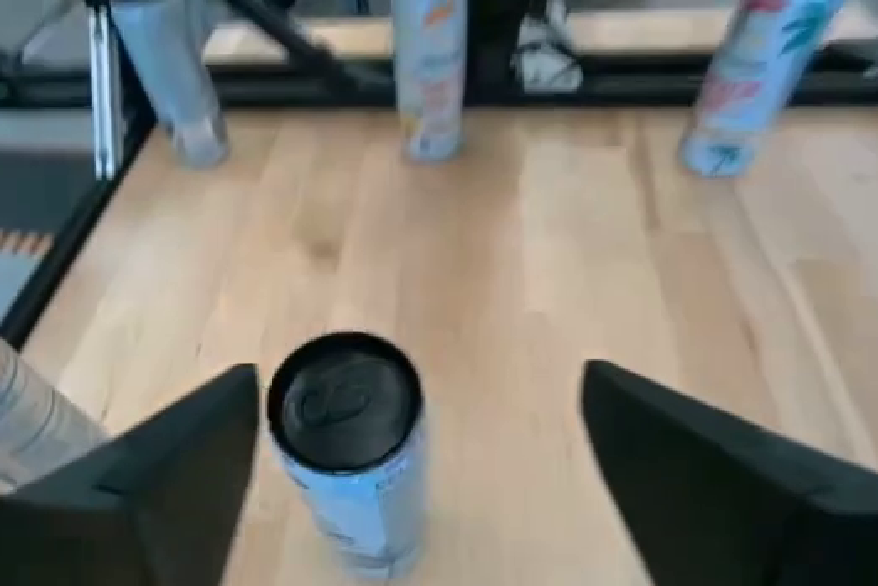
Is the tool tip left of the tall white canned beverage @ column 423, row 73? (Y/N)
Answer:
Y
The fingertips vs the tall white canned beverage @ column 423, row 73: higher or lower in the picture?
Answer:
Lower
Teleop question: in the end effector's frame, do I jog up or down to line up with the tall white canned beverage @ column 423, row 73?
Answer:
Up
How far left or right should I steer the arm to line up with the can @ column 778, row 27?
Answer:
10.3 in to the right
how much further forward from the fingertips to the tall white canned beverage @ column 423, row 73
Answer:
Approximately 14.8 in
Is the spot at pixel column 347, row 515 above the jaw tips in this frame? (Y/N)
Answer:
N
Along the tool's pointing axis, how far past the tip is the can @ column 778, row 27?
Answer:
Approximately 12.0 in
